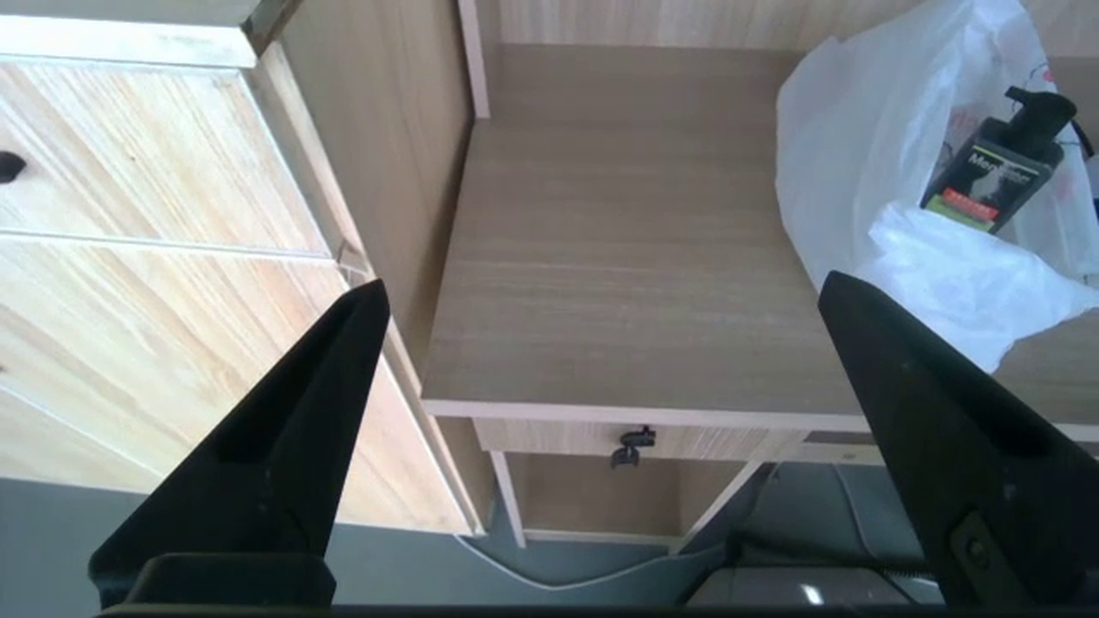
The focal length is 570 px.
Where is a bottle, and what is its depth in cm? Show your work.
Pixel: (1005, 162)
Edge pixels: (973, 135), (1038, 188)
Size in the image = sqrt((1038 - 973)^2 + (188 - 135)^2) = 84 px
Physical size: about 6.2 cm
Distance from the camera = focal length * physical size / size in the image = 570 * 6.2 / 84 = 42.1 cm
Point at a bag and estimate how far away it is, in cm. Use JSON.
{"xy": [890, 93], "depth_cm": 40.2}
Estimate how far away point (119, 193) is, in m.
0.320
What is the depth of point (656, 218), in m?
0.515
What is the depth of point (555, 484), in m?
0.970
